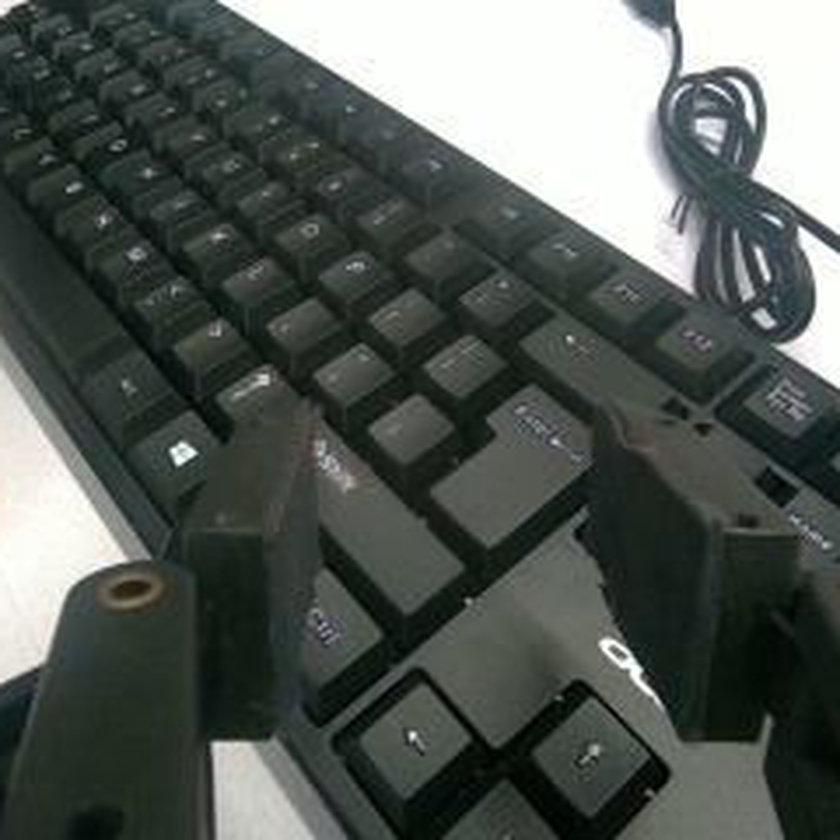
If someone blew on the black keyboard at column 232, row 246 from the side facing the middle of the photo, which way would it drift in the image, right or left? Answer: Left.
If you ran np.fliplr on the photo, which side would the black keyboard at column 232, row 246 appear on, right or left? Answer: Right.
